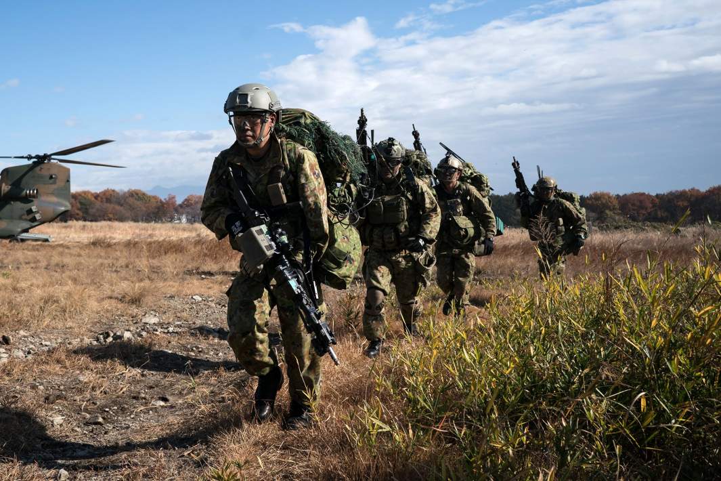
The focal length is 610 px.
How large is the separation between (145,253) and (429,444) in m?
14.4

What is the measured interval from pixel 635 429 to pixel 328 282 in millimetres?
2244

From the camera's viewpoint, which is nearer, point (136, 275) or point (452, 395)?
point (452, 395)

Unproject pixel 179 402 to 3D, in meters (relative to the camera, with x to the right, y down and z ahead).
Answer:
(-1.50, 1.35, 5.11)

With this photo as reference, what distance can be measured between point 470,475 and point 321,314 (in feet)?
5.73

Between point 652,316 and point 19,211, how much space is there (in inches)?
642

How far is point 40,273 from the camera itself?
1222cm

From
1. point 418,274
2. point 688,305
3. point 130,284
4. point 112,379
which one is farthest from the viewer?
point 130,284

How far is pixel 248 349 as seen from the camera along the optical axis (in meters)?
3.97

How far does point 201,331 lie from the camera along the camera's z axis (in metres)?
7.62

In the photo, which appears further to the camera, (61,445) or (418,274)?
(418,274)

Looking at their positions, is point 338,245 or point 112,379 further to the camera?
point 112,379

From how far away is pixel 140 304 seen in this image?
8977mm

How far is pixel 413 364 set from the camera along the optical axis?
3727mm

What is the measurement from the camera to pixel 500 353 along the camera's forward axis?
3.25m

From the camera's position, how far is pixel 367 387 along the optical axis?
4.22 meters

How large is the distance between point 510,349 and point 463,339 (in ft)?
1.99

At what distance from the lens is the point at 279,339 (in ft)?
24.2

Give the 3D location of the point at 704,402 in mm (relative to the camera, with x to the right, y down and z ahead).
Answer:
(1486, 701, 2656)

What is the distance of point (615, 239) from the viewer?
16.5 meters

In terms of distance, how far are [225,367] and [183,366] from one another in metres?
0.45

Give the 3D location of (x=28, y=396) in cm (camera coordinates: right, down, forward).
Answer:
(-269, 127, 499)

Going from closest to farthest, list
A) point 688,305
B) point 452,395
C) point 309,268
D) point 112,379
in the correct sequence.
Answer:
point 688,305 → point 452,395 → point 309,268 → point 112,379
